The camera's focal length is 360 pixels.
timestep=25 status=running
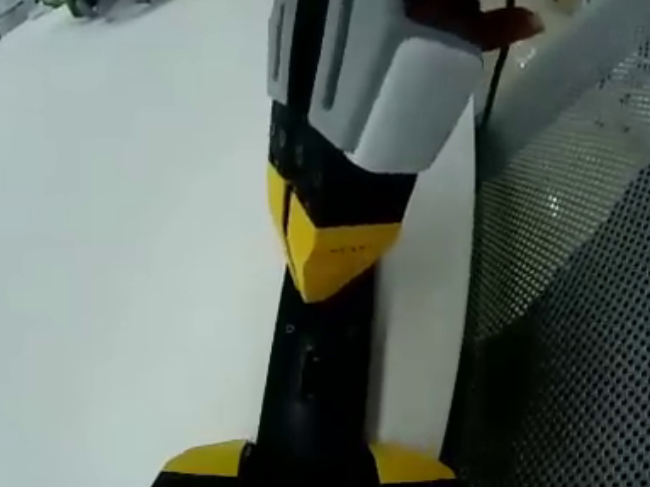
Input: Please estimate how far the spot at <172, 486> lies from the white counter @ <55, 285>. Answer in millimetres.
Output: 147
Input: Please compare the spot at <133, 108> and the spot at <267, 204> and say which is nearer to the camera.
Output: spot at <267, 204>
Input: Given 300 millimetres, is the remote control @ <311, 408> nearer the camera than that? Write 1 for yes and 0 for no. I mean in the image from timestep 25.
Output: 1
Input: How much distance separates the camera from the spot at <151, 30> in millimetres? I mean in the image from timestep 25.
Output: 350
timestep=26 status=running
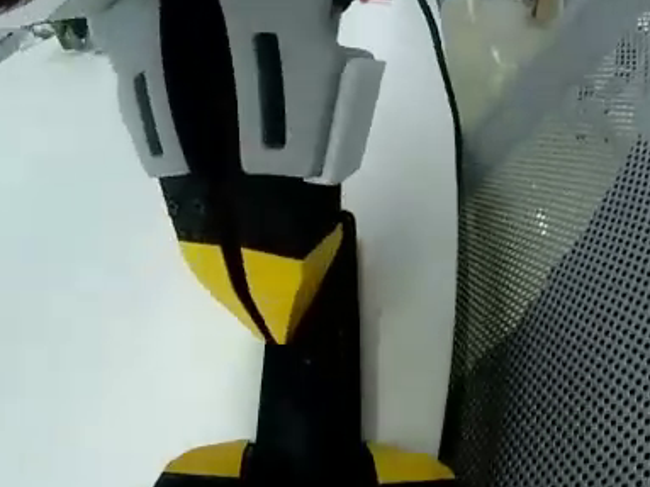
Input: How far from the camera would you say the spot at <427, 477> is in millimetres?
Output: 76
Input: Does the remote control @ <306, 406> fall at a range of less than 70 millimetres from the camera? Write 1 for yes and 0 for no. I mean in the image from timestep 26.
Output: 0
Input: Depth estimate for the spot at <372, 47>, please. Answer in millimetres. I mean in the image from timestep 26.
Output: 367
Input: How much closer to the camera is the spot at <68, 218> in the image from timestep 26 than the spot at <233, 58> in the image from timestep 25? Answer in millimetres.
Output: 91
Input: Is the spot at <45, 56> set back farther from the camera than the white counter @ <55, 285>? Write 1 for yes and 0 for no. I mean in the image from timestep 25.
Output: 1
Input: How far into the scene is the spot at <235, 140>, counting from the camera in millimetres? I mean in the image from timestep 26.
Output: 98
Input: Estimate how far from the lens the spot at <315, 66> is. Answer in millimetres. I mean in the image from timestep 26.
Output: 67
